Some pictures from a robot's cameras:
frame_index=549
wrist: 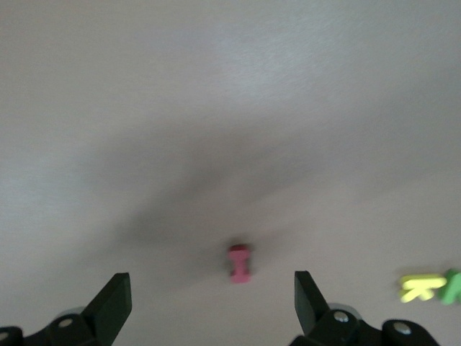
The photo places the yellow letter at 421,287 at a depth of twenty-four centimetres.
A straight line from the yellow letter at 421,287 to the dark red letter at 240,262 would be sixteen centimetres long.
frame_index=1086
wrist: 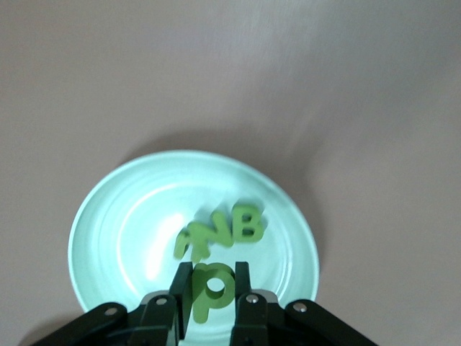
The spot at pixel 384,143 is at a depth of twenty-one centimetres.
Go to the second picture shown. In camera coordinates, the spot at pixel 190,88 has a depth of twenty-one centimetres.
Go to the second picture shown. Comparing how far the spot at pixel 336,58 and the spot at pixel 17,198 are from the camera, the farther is the spot at pixel 17,198.
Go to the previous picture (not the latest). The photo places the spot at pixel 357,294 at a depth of twenty-five centimetres.
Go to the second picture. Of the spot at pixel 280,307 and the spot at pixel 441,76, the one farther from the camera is the spot at pixel 441,76.
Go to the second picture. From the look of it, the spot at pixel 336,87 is twenty centimetres from the camera.
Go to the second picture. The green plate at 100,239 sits twenty-two centimetres from the camera.
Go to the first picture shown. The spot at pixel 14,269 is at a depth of twenty-three centimetres.
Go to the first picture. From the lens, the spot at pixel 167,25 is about nineteen centimetres away.
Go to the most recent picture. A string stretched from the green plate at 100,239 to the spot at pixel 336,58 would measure twenty-three centimetres.
